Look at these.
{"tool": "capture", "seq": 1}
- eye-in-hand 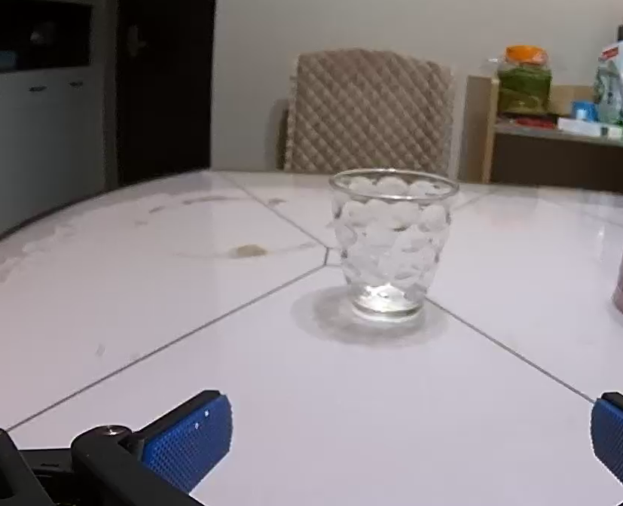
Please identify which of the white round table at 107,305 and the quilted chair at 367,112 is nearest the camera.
white round table
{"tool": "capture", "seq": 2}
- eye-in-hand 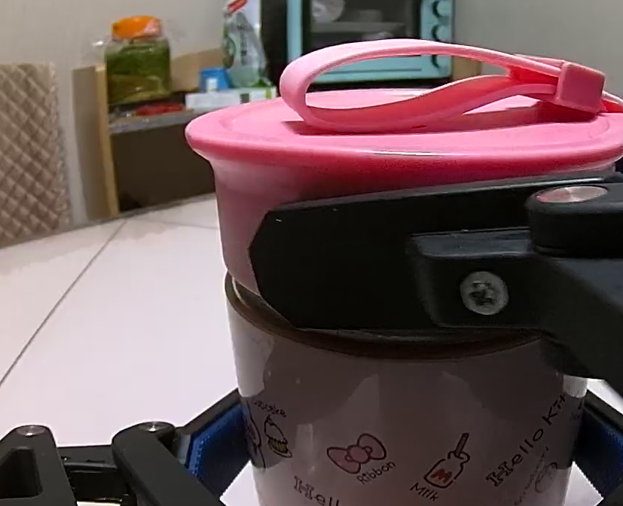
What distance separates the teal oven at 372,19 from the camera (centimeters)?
121.8
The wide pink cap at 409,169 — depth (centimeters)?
7.5
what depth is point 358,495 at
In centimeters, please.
9.4
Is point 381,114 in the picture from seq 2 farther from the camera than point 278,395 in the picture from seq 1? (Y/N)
N
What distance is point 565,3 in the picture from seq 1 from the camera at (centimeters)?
136.7
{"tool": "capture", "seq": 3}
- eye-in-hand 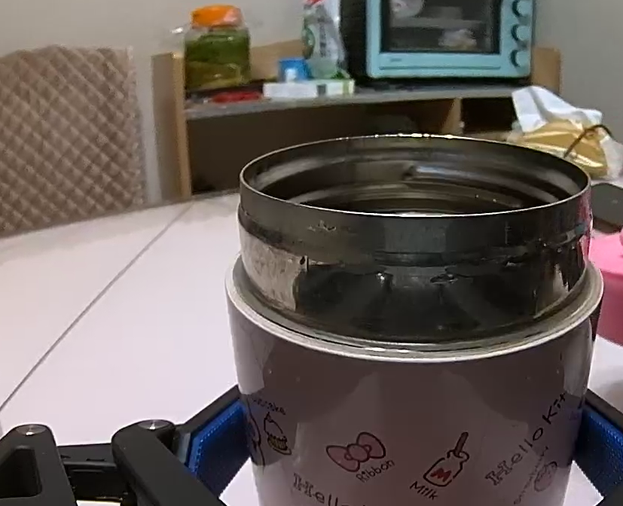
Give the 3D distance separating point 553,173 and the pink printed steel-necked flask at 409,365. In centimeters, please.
5.4
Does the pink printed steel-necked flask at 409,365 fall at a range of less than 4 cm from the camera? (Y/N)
N
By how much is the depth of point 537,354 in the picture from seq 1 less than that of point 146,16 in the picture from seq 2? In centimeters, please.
76.1
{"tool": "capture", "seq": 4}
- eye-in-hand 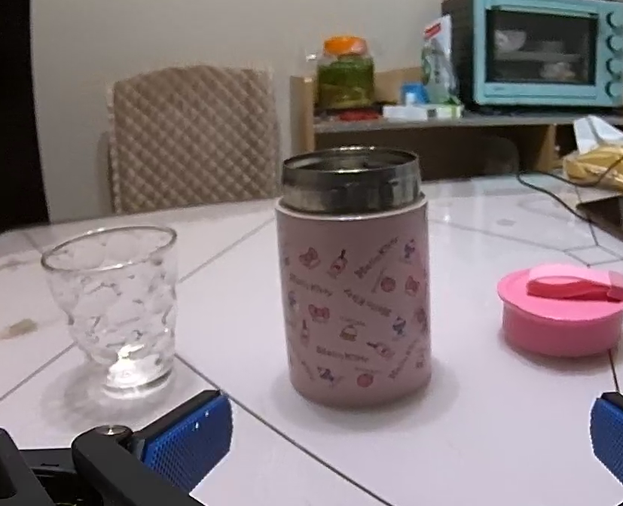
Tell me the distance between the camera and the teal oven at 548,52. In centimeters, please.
127.8
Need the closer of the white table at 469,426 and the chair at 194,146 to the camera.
white table
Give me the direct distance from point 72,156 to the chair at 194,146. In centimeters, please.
40.2
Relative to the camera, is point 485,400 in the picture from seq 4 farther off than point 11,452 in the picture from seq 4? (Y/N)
Y
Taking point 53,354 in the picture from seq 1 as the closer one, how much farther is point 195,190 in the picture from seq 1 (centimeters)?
39.9
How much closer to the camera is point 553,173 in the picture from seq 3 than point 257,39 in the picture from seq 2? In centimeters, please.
101.1
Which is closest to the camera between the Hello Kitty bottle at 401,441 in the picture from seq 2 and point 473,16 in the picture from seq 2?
Hello Kitty bottle at 401,441 in the picture from seq 2
